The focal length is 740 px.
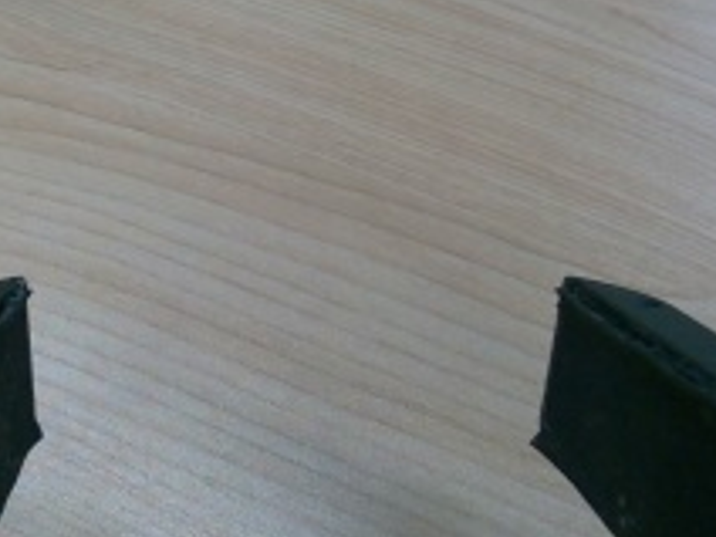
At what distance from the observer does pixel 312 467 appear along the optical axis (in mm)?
139

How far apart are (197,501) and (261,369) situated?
0.030 meters

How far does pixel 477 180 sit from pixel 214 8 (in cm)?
9.2

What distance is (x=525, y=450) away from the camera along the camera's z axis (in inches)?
5.84

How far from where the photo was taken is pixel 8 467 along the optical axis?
8.1cm

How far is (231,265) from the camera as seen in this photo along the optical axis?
0.530 ft

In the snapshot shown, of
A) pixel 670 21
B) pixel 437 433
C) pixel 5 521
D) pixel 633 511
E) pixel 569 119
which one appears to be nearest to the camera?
pixel 633 511

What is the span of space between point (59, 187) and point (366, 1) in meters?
0.108

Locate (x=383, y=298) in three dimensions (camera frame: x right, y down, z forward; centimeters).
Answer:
(0.5, 0.7, 16.3)

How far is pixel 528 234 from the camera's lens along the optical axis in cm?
17.9

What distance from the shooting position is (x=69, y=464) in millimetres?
131

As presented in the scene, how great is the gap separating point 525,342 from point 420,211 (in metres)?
0.039

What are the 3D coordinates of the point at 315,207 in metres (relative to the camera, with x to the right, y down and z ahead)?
(-0.011, -0.014, 0.174)

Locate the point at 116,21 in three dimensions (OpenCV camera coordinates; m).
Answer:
(-0.069, -0.071, 0.202)

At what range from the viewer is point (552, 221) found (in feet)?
0.599

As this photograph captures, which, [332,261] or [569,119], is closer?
[332,261]

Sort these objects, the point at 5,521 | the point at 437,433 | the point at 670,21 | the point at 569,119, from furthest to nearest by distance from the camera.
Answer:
the point at 670,21 > the point at 569,119 > the point at 437,433 > the point at 5,521

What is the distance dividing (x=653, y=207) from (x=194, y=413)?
120mm

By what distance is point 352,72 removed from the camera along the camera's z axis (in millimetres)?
202

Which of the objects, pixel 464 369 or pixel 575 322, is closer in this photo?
pixel 575 322

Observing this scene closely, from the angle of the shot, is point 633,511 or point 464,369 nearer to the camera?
point 633,511

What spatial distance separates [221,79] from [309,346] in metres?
0.083

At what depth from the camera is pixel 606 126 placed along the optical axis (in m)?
0.203
